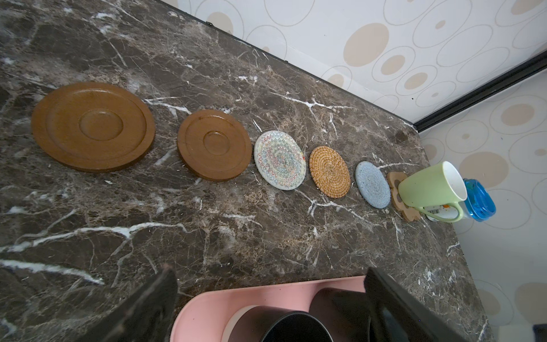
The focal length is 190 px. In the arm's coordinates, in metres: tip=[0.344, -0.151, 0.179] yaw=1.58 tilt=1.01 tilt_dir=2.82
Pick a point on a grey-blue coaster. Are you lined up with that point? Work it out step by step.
Grey-blue coaster: at (371, 181)
Going straight down, the gripper lands at: (202, 277)
Offset right in the picture ~ 0.349 m
Offset up in the picture ~ 0.181 m
Picture right, in the arm's axes = (cos(yaw), sin(yaw)) = (cos(1.58), sin(1.58)) = (-0.009, 1.000)
Picture up, in the arm's axes = (-sin(yaw), cos(yaw)) = (-1.000, -0.009)
Move = offset right * picture right + offset up * picture up = 0.349 * (-0.009, 1.000) + 0.181 * (-1.000, -0.009) = (-0.184, 0.347) m
Goal = tip + move = (0.344, -0.151) + (-0.184, 0.347) = (0.160, 0.196) m
Length of the move = sqrt((-0.184)**2 + 0.347**2) = 0.393 m
Lined up (within 0.02 m)? 0.393 >= 0.02, so no
